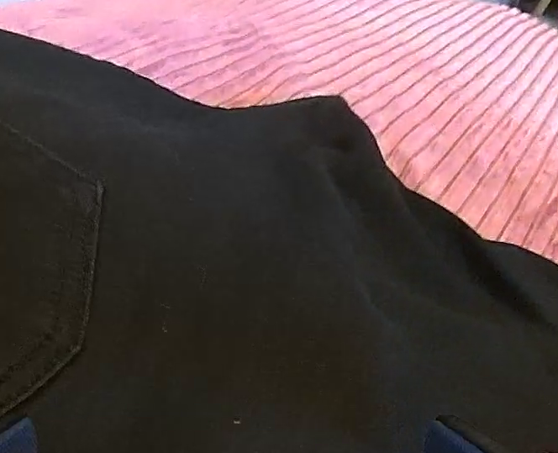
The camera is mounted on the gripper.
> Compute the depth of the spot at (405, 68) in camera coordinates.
42.1 cm
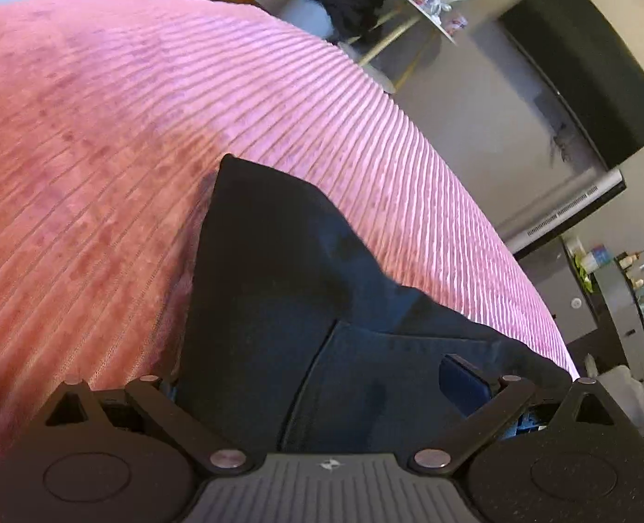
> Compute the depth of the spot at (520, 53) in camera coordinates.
139.9 cm
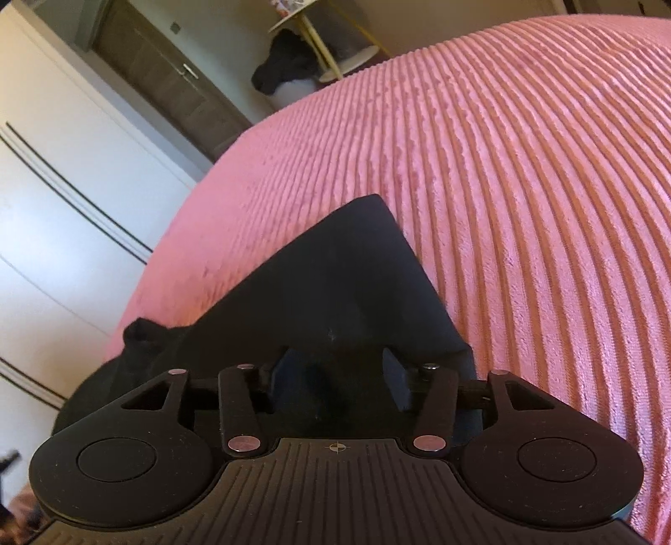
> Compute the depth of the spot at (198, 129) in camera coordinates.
267.8 cm
